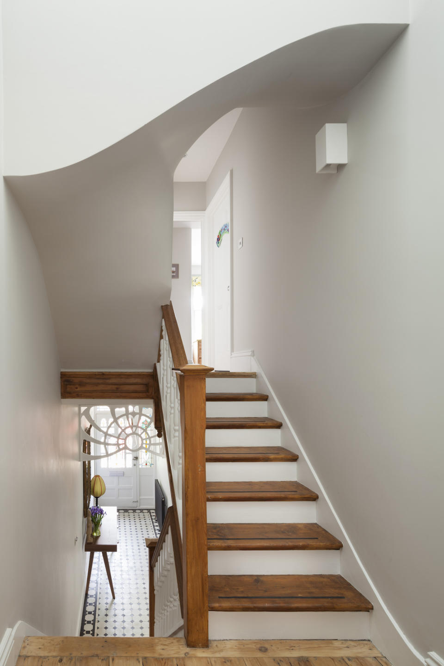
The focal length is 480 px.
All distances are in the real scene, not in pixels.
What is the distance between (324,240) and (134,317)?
4.63ft

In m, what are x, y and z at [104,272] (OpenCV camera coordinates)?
(-0.69, -0.36, 2.84)

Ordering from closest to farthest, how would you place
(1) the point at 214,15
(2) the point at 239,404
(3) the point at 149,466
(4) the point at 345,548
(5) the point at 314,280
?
(1) the point at 214,15 < (4) the point at 345,548 < (5) the point at 314,280 < (2) the point at 239,404 < (3) the point at 149,466

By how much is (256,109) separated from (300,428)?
2.70 m

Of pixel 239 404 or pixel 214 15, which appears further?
pixel 239 404

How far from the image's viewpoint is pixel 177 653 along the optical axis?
182cm

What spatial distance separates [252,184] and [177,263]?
3.35 meters

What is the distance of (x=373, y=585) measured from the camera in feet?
6.63

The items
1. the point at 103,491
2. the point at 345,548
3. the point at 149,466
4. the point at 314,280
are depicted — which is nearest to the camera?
the point at 345,548

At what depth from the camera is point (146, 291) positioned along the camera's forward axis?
3.05 m

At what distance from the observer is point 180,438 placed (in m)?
2.29

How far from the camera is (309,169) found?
2.82m

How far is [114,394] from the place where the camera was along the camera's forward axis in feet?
12.7

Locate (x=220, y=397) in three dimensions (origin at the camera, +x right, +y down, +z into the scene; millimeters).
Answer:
(-12, 469, 3482)

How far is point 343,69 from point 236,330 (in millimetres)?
3182

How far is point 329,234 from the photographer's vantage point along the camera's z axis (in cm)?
249

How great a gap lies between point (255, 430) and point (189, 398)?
142 centimetres

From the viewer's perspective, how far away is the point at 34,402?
259cm

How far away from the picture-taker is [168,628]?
2.68 meters

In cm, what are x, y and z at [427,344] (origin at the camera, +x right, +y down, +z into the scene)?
(70, 4, 164)

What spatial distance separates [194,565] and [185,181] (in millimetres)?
5741

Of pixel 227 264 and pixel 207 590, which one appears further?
pixel 227 264

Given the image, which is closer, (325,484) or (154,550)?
(325,484)
